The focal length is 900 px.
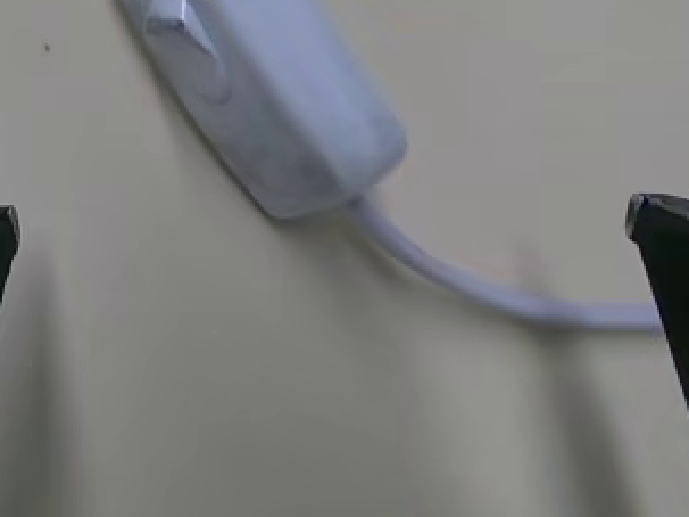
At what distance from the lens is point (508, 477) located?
14.4 centimetres

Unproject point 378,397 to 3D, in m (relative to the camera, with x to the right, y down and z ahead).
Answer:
(0.005, 0.020, 0.139)

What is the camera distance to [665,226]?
0.100 meters

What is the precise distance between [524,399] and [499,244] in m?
0.024

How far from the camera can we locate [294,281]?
13.7cm

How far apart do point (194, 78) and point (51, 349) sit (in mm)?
42

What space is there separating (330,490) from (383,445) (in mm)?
10

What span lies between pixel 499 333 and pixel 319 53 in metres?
0.057

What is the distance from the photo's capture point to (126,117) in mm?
132

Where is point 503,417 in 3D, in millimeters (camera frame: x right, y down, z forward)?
(24, 24, 145)

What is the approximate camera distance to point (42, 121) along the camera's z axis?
0.127 metres

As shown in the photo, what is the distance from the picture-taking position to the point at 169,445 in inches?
4.97

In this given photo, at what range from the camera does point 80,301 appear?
12.5 centimetres

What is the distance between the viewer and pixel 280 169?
0.405ft

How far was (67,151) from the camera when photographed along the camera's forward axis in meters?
0.128

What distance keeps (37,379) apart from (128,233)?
2.4 cm

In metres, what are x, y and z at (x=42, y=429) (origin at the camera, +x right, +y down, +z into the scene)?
(-0.041, 0.023, 0.120)
